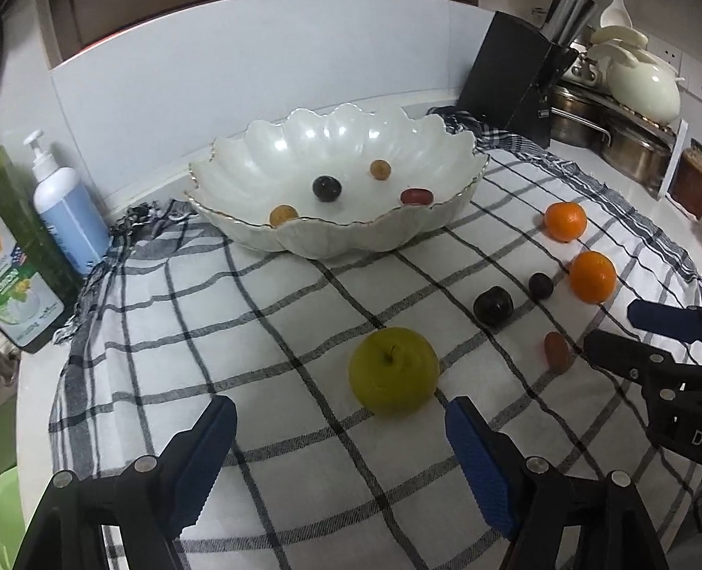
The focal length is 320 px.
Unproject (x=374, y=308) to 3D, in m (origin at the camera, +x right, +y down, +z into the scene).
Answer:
(0.017, 0.017, 0.228)

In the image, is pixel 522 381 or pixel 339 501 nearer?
pixel 339 501

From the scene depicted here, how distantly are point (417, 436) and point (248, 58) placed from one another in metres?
0.420

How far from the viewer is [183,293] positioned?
0.830 feet

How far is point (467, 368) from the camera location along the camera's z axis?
190mm

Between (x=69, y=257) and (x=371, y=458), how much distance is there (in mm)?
346

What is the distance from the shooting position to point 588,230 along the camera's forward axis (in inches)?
11.38

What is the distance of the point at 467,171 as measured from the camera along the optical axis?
0.895 feet

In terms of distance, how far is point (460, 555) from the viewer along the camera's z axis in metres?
0.112

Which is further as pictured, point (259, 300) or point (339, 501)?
point (259, 300)

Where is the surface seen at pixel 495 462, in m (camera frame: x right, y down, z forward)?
(0.039, 0.046, 0.069)

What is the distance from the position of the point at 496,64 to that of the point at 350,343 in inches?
19.13

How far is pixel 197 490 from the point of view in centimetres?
6.6

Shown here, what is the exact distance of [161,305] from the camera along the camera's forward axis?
24.5 cm

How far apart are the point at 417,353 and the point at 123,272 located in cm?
29.9

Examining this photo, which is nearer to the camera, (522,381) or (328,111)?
(522,381)

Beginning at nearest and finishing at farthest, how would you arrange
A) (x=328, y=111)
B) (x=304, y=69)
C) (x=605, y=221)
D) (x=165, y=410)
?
(x=165, y=410) → (x=605, y=221) → (x=304, y=69) → (x=328, y=111)

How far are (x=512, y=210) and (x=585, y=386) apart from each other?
0.206 m

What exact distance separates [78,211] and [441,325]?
1.139 ft

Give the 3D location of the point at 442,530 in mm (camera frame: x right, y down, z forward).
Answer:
(48, 122, 123)

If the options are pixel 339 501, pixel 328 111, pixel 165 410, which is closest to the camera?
pixel 339 501

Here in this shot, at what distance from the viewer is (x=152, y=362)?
205mm

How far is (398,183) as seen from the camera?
0.335 metres
